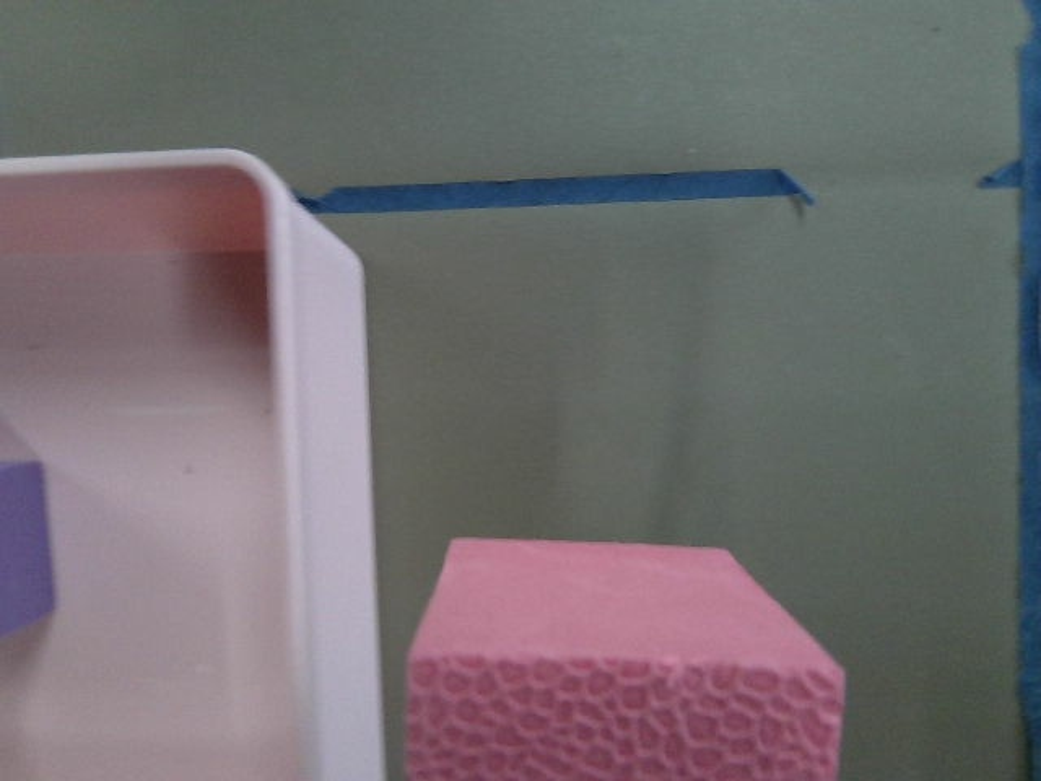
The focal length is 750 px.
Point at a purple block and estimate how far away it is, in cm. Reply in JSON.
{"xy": [26, 584], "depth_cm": 28.8}
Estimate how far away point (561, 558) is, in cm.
16.3
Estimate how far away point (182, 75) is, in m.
0.29
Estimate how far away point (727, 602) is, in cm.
14.1
